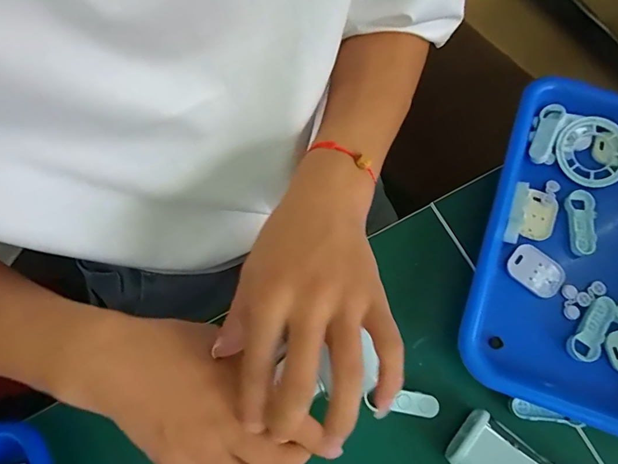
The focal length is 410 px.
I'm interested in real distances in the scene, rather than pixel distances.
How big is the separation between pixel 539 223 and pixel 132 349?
29.7cm

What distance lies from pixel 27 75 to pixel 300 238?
5.86 inches

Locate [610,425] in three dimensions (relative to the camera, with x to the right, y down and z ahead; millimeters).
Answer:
(187, 120, 246)

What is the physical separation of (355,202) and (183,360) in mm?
133

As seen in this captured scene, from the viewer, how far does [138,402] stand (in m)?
0.217

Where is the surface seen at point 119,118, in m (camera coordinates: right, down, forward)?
(-0.105, -0.063, 0.230)

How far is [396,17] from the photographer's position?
0.882ft

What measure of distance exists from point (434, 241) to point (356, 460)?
29.1 cm

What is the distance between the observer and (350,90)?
27.6 cm

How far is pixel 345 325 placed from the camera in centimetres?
20.5

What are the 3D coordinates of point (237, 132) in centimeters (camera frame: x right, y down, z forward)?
(-4.7, -6.5, 27.1)

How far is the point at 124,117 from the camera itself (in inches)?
9.10

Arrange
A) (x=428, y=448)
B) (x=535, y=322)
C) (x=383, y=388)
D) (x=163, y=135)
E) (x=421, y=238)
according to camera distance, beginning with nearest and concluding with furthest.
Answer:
(x=383, y=388) → (x=163, y=135) → (x=535, y=322) → (x=421, y=238) → (x=428, y=448)

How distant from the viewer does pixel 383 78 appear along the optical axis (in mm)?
288

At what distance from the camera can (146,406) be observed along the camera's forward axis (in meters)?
0.217

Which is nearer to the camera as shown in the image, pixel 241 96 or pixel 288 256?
pixel 288 256

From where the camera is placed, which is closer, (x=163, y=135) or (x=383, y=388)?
(x=383, y=388)

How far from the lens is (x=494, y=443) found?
24.6 cm

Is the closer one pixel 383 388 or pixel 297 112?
pixel 383 388

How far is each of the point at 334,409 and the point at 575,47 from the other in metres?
0.755

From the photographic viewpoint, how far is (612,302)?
0.935ft

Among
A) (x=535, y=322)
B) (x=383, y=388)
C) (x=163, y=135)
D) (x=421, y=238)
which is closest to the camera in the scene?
(x=383, y=388)

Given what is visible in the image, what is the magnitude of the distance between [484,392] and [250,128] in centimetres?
24.6
